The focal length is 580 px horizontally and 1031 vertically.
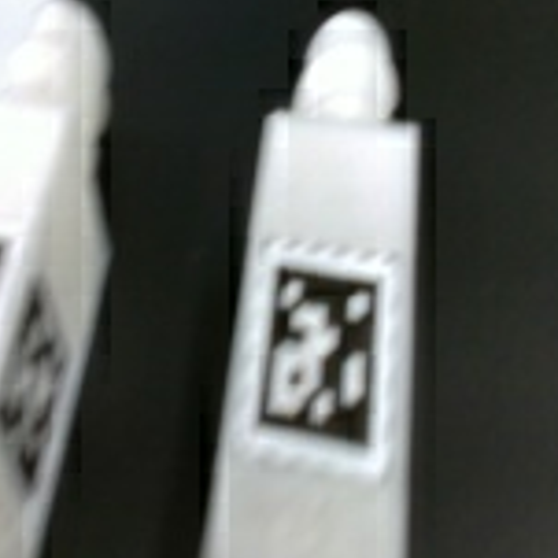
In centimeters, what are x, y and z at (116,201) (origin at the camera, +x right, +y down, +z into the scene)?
(-4.4, -1.2, 15.6)

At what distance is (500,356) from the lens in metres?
0.135

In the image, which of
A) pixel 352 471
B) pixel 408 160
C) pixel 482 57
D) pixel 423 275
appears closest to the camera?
pixel 352 471

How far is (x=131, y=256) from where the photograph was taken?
0.150 metres

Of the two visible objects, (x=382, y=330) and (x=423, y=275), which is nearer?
(x=382, y=330)

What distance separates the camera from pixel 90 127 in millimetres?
143

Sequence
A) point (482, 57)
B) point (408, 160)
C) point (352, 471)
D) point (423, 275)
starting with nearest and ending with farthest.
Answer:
point (352, 471) → point (408, 160) → point (423, 275) → point (482, 57)

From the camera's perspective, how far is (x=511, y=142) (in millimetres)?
157

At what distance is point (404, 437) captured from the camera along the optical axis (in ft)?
0.310

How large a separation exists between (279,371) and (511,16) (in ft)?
0.366

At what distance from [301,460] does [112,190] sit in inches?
3.37

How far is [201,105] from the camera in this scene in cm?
16.7

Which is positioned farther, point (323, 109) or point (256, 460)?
point (323, 109)

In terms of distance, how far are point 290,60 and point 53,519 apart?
9.6cm

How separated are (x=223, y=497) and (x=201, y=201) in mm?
71

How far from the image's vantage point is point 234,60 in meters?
0.173

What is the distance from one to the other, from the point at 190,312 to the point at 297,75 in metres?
0.053

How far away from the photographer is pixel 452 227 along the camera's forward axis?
148 millimetres

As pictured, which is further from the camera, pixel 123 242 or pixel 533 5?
pixel 533 5

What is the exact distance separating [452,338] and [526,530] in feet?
0.094

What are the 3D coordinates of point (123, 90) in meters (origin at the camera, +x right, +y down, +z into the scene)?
(-0.045, -0.031, 0.171)

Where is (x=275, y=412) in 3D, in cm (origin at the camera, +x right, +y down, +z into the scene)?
(-0.1, 1.3, 9.8)

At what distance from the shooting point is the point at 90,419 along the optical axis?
0.134 metres
